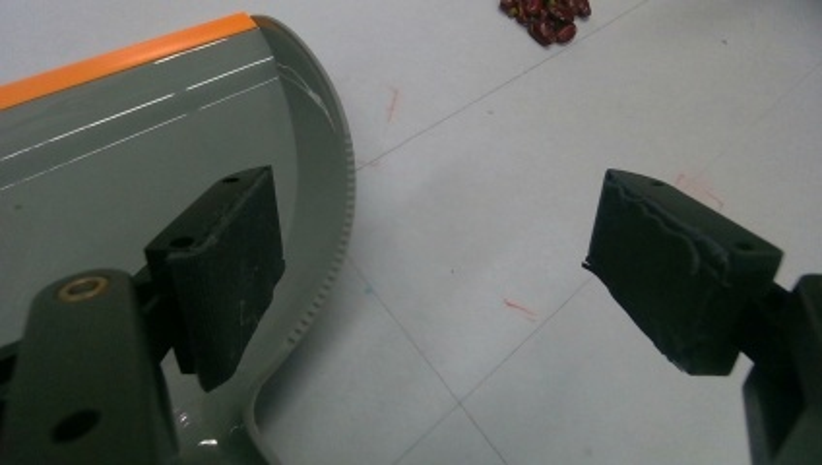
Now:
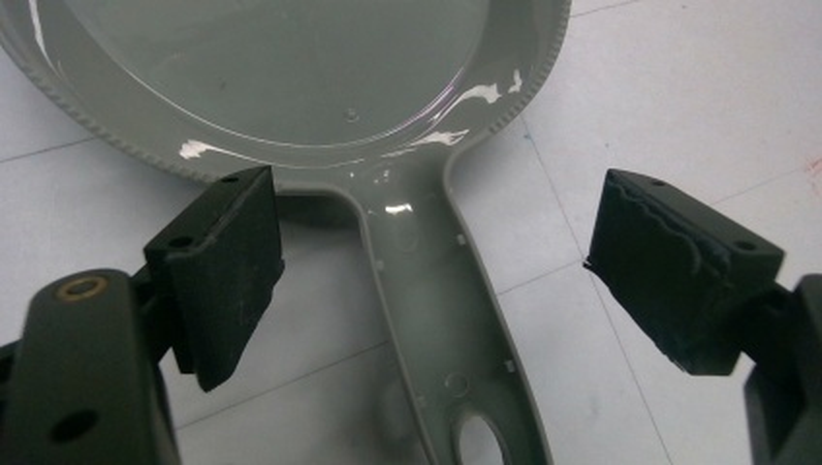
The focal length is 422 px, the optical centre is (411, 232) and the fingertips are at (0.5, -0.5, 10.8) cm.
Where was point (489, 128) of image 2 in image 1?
[302, 322]
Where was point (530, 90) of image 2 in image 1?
[338, 245]
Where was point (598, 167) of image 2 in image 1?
[448, 299]
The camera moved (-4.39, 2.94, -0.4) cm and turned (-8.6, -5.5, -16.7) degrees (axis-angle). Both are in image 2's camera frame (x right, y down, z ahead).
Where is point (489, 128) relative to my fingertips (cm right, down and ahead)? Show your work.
In image 1: (302, 322)
Lens distortion: small
With the camera's turn undone = (302, 322) rotated by (8.6, 5.5, 16.7) degrees = (334, 229)
Parallax in x = 334 - 489 = -155 px
Pixels from centre = 334 - 411 = -77 px
Depth = (focal length * move right - pixels from centre * move ahead) / parallax = (422 * (-4.39) - (-77) * (-0.4)) / (-155) = (-1852.58 - 30.8) / (-155) = -1883.38 / (-155) = 12.2 cm
Right of the camera = (x - centre x) * depth / focal length = (489 - 411) * 12.2 / 422 = 2.3 cm
Down from the camera = (y - centre y) * depth / focal length = (128 - 232) * 12.2 / 422 = -3.0 cm
From the fingertips = (right, down, depth) - fingertips = (2.3, -3.0, 12.2) - (0.5, -0.5, 10.8) = (1.8, -2.5, 1.4) cm
Between the fingers? no
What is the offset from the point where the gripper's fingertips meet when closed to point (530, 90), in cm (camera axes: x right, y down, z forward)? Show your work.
In image 1: (338, 245)
Lens distortion: small
With the camera's turn undone = (338, 245) rotated by (8.6, 5.5, 16.7) degrees = (387, 167)
Parallax in x = 387 - 530 = -143 px
Pixels from centre = 387 - 411 = -24 px
Depth = (focal length * move right - pixels from centre * move ahead) / parallax = (422 * (-4.39) - (-24) * (-0.4)) / (-143) = (-1852.58 - 9.6) / (-143) = -1862.18 / (-143) = 13.0 cm
Right of the camera = (x - centre x) * depth / focal length = (530 - 411) * 13.0 / 422 = 3.7 cm
Down from the camera = (y - centre y) * depth / focal length = (90 - 232) * 13.0 / 422 = -4.4 cm
From the fingertips = (right, down, depth) - fingertips = (3.7, -4.4, 13.0) - (0.5, -0.5, 10.8) = (3.2, -3.9, 2.2) cm
Between the fingers? no
